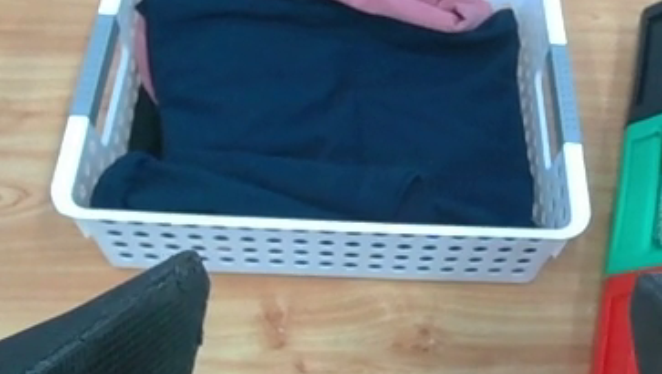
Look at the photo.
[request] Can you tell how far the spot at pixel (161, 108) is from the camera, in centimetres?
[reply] About 50.9 centimetres
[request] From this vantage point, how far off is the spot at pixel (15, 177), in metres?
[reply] About 0.539 metres
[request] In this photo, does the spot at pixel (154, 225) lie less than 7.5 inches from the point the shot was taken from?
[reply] No
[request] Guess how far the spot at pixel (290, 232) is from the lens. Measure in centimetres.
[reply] About 44.3 centimetres
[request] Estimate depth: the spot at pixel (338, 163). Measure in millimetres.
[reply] About 446 millimetres
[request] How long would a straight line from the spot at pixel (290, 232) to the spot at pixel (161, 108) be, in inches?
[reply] About 5.1 inches
